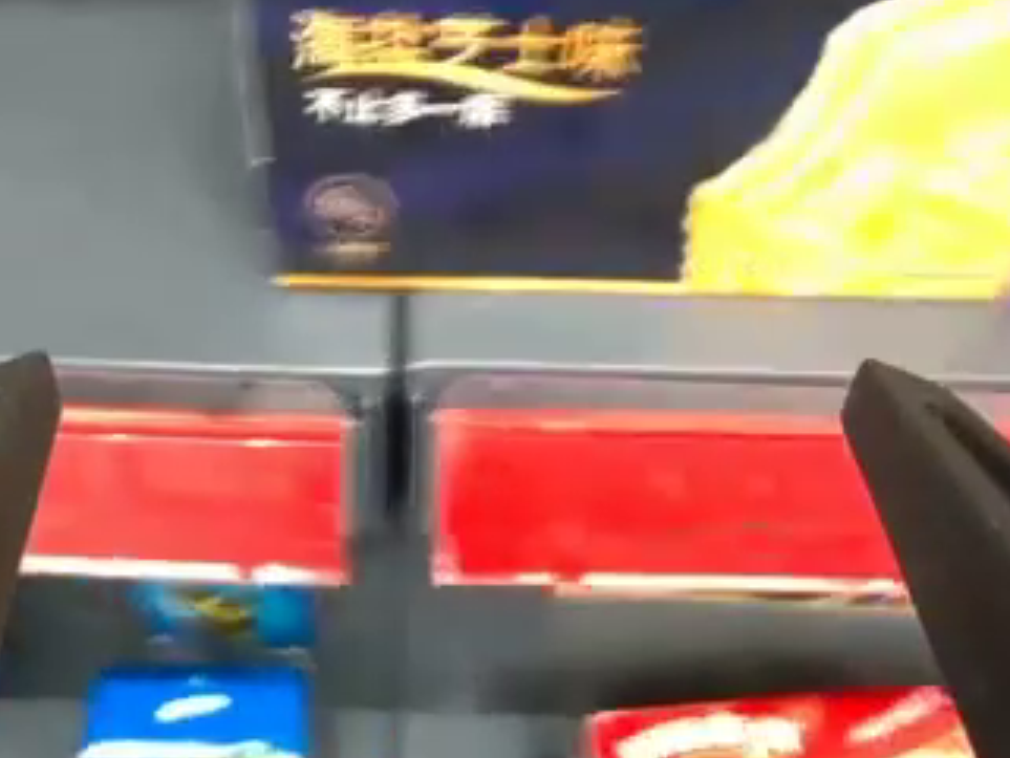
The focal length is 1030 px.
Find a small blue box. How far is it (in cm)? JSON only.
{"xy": [190, 756], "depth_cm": 44.7}
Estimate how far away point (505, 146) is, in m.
0.198
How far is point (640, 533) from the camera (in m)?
0.219
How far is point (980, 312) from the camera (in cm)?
22.2
